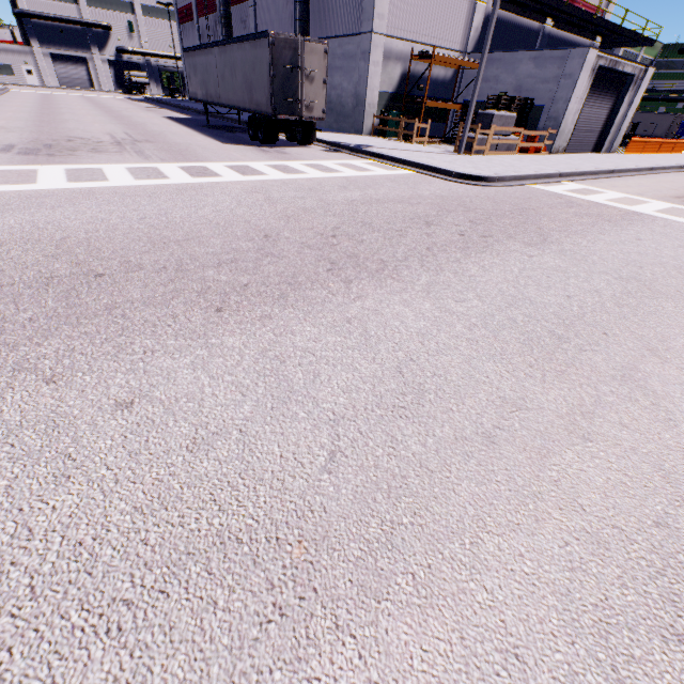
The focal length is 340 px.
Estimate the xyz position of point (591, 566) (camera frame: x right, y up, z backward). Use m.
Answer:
(1.41, -1.27, -1.93)

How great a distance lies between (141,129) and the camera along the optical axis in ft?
57.9

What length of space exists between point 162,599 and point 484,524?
1.80m

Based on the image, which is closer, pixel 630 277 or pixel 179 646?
pixel 179 646

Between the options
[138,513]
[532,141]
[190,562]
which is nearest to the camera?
[190,562]

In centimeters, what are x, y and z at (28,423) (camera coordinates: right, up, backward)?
(-223, -58, -243)

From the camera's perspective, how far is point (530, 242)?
6.84 metres

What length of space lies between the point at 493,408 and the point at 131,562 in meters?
2.69

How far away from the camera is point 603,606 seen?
1.78 m

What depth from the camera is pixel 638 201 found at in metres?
11.4

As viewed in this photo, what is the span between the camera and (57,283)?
409cm

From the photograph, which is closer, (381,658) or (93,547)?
(381,658)

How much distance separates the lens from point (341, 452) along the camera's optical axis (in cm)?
243

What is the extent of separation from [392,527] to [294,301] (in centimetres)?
279

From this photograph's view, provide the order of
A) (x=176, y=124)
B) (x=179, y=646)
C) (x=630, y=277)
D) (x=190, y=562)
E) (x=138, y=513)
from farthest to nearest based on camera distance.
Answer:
(x=176, y=124)
(x=630, y=277)
(x=138, y=513)
(x=190, y=562)
(x=179, y=646)

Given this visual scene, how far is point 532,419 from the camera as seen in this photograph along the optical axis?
2838 millimetres

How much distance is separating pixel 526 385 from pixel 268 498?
8.17 ft

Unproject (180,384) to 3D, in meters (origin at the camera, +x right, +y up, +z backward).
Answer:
(-1.36, -0.35, -2.87)

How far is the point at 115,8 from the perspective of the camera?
5675 cm

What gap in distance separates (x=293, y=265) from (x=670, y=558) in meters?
4.68

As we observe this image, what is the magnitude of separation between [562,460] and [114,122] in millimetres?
26333

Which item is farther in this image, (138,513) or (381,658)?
(138,513)

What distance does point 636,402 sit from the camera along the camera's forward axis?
10.2ft
